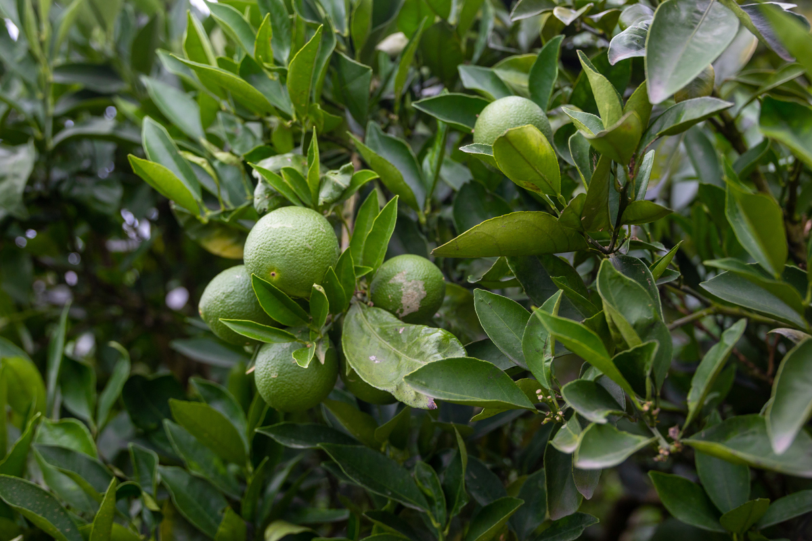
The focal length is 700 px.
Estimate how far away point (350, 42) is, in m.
0.54
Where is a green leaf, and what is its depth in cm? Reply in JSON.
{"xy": [514, 238], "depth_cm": 37.7}
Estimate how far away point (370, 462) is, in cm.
46.5
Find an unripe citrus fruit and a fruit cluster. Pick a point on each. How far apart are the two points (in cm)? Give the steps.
Unripe citrus fruit: at (291, 249), depth ≈ 39.6 cm
Fruit cluster: at (296, 274), depth ≈ 40.0 cm
Gap in the image plane ≈ 1.4 cm
Depth gap = 40.0 − 39.6 = 0.4 cm
Straight-line distance = √(gap in the image plane² + depth gap²) = √(1.4² + 0.4²) = 1.5 cm
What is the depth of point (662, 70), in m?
0.33
